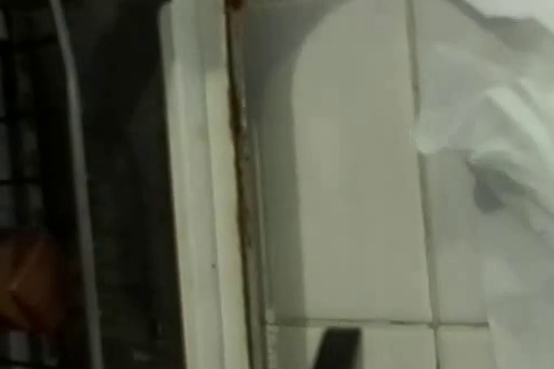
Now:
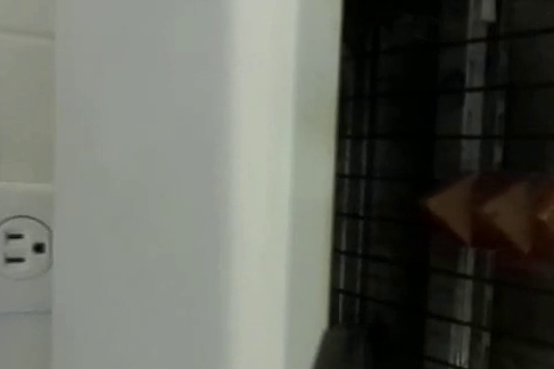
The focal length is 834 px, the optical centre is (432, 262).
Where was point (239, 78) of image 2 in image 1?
out of view
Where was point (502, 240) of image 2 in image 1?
out of view
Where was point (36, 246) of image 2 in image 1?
out of view
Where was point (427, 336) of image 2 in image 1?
out of view
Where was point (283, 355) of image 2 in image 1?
out of view
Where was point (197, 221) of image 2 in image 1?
out of view
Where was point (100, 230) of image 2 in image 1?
out of view
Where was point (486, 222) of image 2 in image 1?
out of view
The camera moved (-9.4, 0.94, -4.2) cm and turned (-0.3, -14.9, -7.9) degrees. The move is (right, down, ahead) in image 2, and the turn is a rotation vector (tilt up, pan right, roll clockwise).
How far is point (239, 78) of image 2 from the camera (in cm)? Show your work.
Match in image 1: out of view, so can't triangulate
Depth by eye: about 23.5 cm
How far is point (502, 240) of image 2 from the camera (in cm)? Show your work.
Match in image 1: out of view, so can't triangulate
Depth by eye: about 33.1 cm
